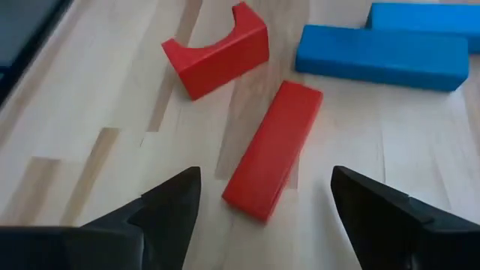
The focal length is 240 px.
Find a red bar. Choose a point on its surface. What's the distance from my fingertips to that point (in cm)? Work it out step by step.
Where the fingertips would meet: pixel (267, 178), depth ≈ 10.9 cm
Red bar: pixel (274, 150), depth ≈ 12.5 cm
Ahead = object depth − fingertip depth = 12.5 − 10.9 = 1.6 cm
Right of the fingertips ≈ 0.5 cm
Down from the fingertips ≈ -1.1 cm
Straight-line distance = √(ahead² + right² + down²) = √(1.6² + 0.5² + (-1.1)²) = 2.0 cm
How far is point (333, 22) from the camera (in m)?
0.175
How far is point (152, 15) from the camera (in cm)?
21.0
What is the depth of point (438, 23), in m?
0.142
